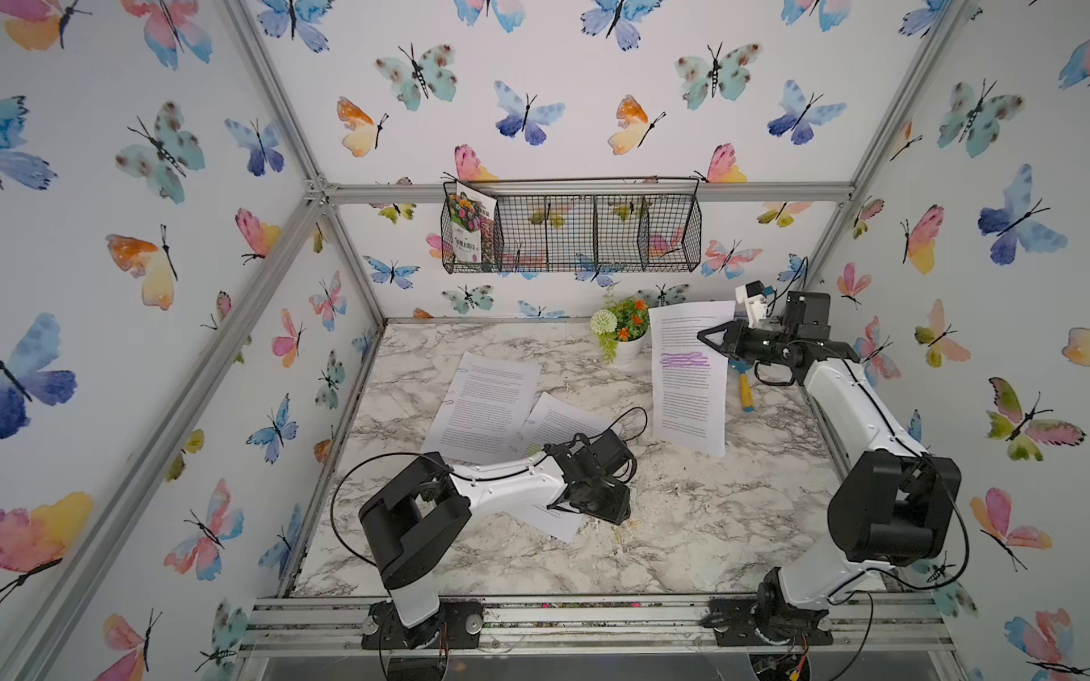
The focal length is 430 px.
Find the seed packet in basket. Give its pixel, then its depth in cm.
(469, 211), 90.1 cm
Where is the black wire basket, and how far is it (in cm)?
(616, 223), 98.7 cm
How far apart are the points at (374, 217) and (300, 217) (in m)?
0.17
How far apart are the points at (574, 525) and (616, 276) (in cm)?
65.5
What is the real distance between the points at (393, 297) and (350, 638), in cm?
81.2
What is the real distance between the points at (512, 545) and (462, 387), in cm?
41.5
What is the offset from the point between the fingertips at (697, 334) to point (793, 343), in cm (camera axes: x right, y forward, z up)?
8.5, -19.5, -2.5
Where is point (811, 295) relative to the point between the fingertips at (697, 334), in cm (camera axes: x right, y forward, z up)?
12.1, -18.1, 5.0
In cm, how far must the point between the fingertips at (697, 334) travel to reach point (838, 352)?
26.6
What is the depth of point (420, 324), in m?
1.25
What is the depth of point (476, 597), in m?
0.78
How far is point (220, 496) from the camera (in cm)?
71.0
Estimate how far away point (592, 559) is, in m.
0.83
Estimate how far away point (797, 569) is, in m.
0.62
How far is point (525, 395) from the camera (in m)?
1.07
